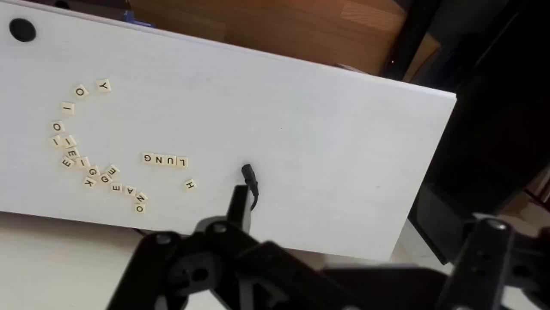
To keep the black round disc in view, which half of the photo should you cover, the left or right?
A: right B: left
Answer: A: right
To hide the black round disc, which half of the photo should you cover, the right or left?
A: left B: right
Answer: A: left
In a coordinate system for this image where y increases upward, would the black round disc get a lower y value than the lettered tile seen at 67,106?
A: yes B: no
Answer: B: no
